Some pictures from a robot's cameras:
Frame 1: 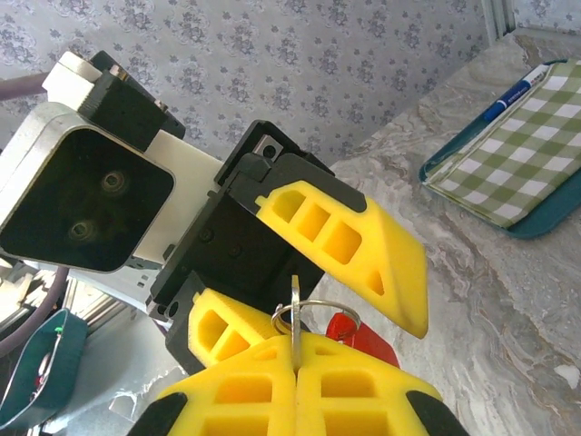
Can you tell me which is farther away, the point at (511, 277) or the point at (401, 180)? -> the point at (401, 180)
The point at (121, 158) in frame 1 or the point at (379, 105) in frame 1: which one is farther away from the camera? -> the point at (379, 105) in frame 1
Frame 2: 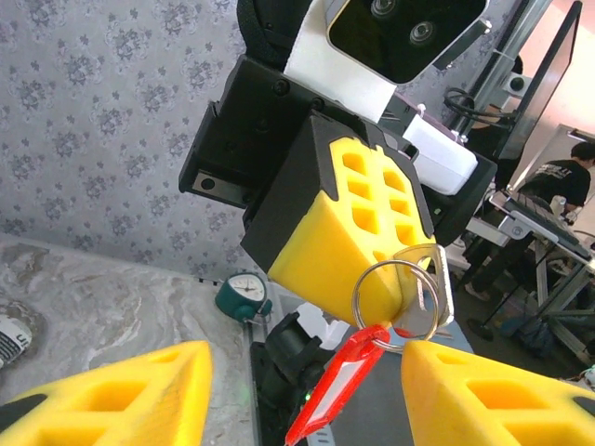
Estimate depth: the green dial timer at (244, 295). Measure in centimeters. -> about 65.6cm
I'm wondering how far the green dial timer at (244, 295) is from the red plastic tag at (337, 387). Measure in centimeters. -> about 57.0cm
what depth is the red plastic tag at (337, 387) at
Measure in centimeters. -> about 10.3cm
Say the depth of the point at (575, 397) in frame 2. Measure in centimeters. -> about 6.2cm
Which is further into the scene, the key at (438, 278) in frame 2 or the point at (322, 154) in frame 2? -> the point at (322, 154) in frame 2
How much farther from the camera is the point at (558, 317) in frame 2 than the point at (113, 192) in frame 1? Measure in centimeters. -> 288.2cm
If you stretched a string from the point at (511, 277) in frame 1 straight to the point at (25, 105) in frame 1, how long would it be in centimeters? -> about 72.8cm
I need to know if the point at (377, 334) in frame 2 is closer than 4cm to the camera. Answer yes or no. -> no
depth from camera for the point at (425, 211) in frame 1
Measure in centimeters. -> about 55.3cm
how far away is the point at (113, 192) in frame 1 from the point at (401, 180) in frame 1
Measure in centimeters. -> about 56.8cm
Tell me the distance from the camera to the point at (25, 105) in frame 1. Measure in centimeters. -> about 54.1cm
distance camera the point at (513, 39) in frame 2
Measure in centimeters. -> about 65.2cm
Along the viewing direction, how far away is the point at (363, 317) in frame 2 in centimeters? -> about 10.4cm
